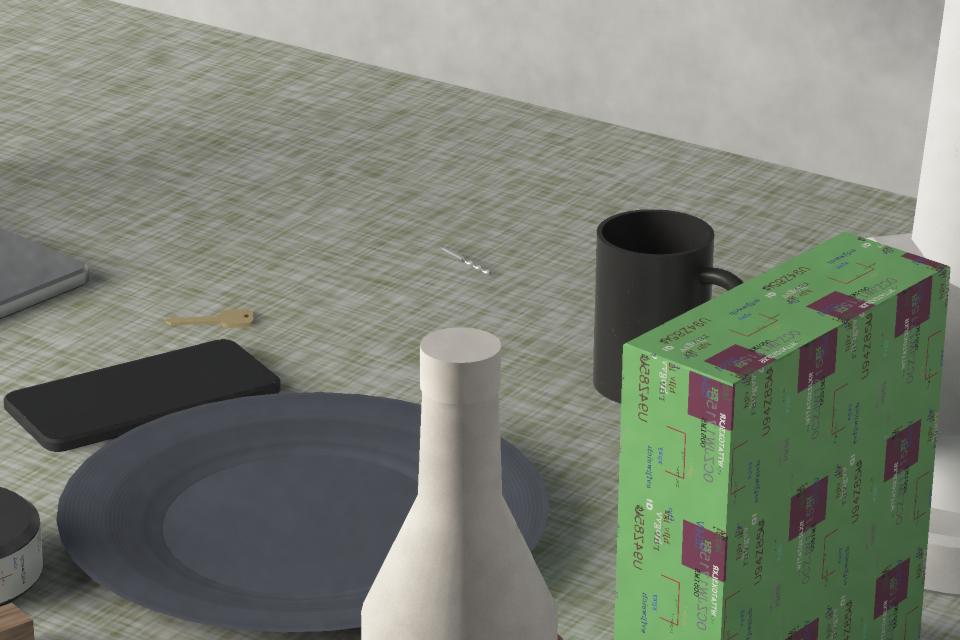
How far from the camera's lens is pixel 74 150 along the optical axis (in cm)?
203.9

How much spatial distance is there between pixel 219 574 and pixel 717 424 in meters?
0.368

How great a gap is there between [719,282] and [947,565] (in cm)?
24.7

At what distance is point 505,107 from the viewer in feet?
6.952

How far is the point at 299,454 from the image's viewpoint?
5.327 feet

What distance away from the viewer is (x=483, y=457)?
1080mm

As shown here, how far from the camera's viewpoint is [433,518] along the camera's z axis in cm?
108.9

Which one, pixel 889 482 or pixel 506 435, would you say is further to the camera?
pixel 506 435

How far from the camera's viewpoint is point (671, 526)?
50.22 inches

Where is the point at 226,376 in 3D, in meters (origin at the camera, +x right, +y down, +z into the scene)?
(-0.148, 0.033, 1.703)

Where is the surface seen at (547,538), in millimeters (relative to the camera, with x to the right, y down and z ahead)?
(36, 116, 1549)

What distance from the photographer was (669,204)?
195.9 cm

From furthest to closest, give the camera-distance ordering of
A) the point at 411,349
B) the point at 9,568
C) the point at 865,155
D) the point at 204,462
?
the point at 865,155, the point at 411,349, the point at 204,462, the point at 9,568

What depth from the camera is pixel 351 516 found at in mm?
1561

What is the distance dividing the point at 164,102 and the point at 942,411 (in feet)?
2.740

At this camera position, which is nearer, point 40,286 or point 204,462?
point 204,462

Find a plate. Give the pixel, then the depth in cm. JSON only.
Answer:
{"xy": [261, 508], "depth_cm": 156.9}

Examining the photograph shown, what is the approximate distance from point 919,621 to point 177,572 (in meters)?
0.380
